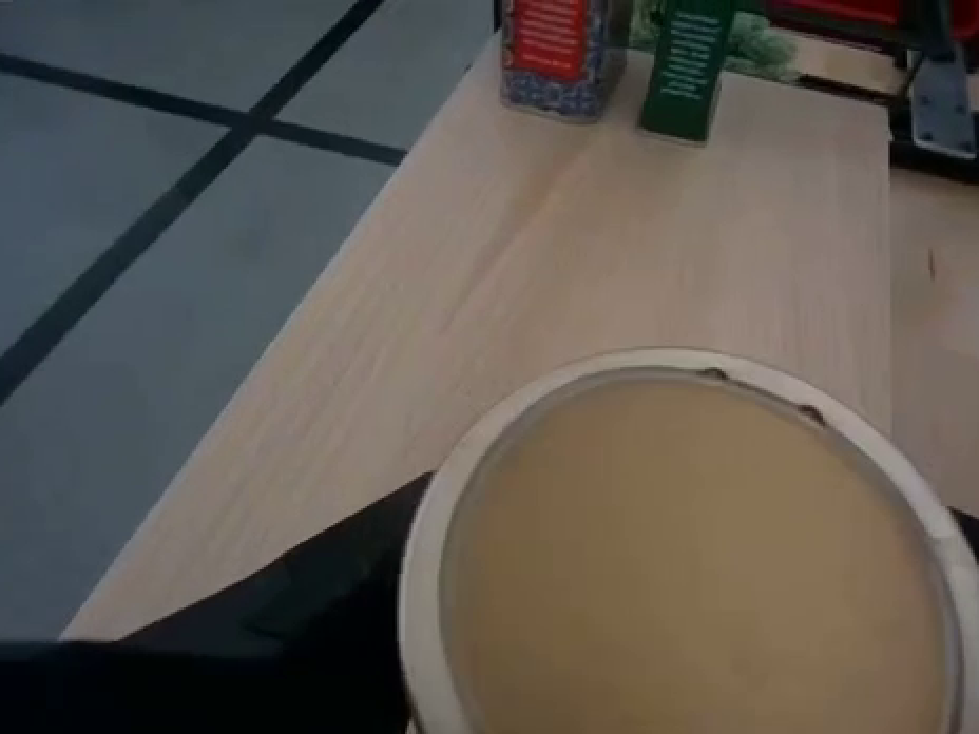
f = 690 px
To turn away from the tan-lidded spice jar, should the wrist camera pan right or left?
left
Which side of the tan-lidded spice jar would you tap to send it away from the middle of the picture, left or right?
left
